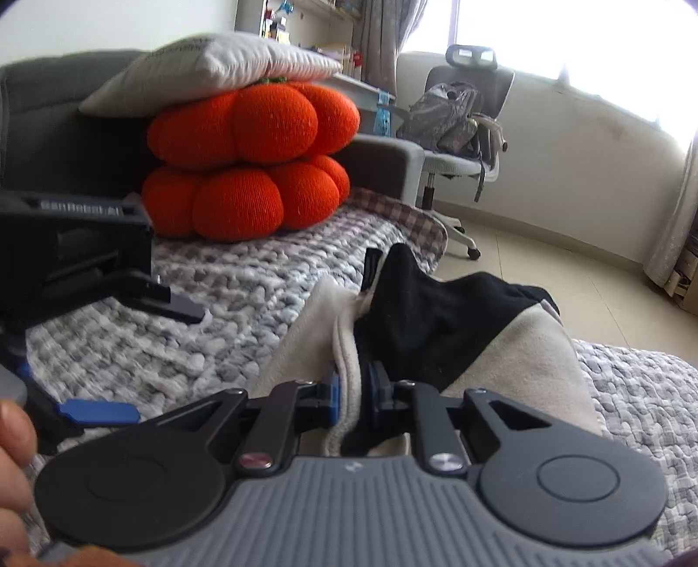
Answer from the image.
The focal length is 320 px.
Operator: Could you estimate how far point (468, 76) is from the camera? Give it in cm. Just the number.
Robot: 133.5
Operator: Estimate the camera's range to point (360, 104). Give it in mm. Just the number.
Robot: 1406
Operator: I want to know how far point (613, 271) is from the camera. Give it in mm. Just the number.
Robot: 1627
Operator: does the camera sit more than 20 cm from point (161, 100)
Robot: yes
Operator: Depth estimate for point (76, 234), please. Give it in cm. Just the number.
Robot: 9.0
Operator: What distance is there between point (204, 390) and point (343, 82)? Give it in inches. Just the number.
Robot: 51.4
